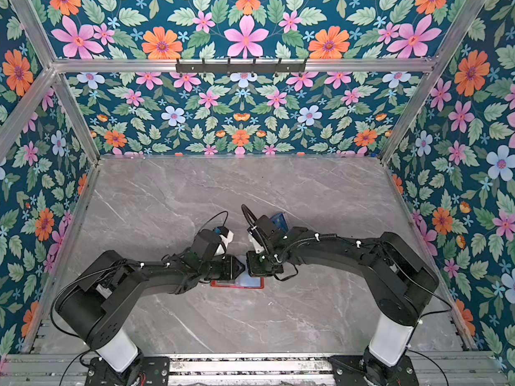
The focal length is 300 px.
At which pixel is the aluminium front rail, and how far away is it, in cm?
(16, 377), 77.6 cm
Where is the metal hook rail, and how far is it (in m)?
(279, 68), 0.935 m
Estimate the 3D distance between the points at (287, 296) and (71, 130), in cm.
94.2
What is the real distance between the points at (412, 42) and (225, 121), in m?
0.635
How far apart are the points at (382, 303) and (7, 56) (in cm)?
102.4
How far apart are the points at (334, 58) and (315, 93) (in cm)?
13.0
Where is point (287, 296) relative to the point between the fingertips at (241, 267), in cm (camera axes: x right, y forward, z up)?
13.2, -2.5, -7.8
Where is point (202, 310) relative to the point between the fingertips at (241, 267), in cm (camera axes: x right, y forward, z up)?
-11.3, -4.1, -11.0
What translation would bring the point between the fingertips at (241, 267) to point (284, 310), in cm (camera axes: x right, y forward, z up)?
11.8, -4.4, -10.9
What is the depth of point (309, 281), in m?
0.913
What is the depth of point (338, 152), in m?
1.263
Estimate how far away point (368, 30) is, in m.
0.879
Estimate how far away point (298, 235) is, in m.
0.682
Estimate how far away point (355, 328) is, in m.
0.826
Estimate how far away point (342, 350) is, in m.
0.792
